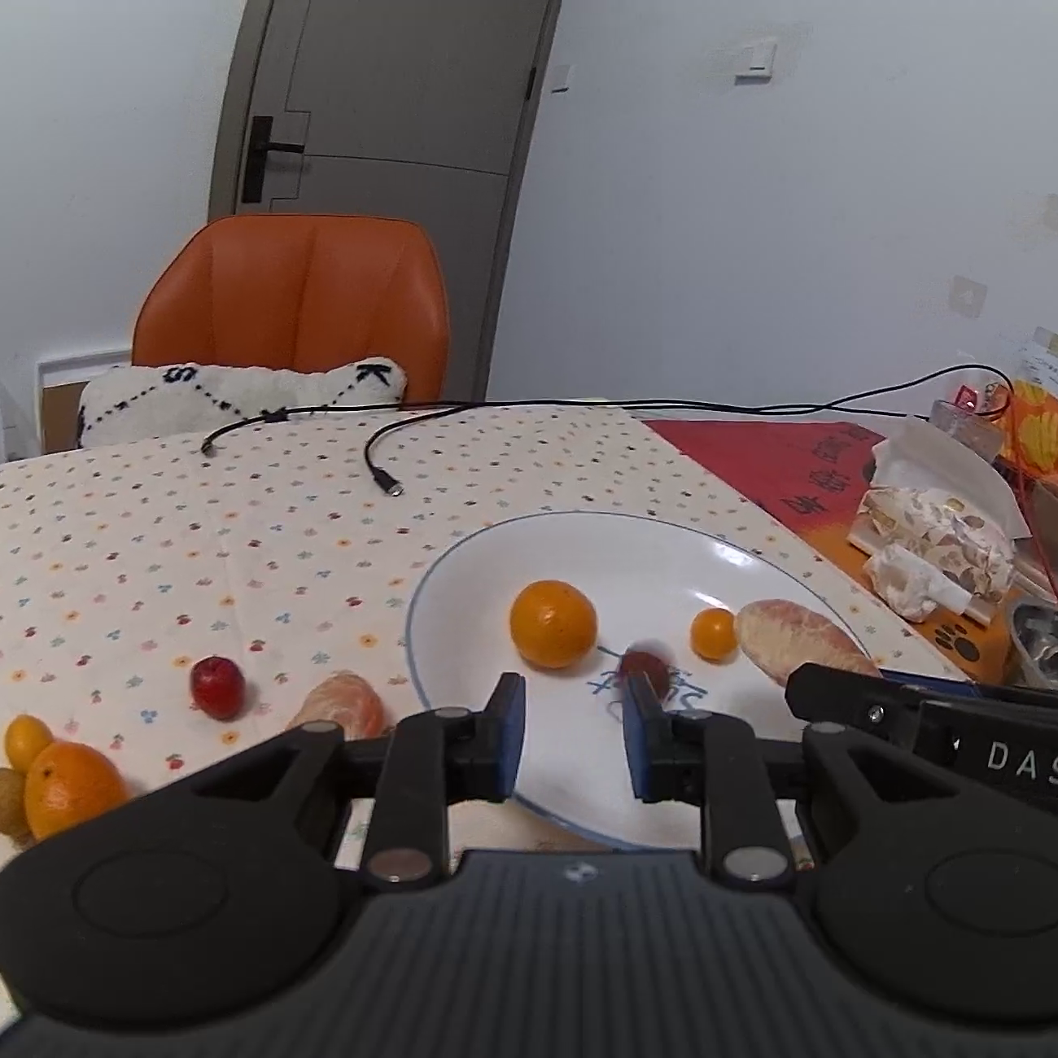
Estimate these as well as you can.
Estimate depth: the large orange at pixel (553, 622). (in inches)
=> 9.9 inches or so.
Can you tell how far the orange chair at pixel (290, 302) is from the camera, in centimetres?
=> Around 77.5 centimetres.
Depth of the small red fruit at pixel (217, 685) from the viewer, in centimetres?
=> Its depth is about 20.2 centimetres.
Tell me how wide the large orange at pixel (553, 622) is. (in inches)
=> About 1.5 inches.
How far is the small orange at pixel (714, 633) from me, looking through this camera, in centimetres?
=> 28.6 centimetres from the camera.
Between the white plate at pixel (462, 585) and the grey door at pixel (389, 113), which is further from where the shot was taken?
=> The grey door is deeper.
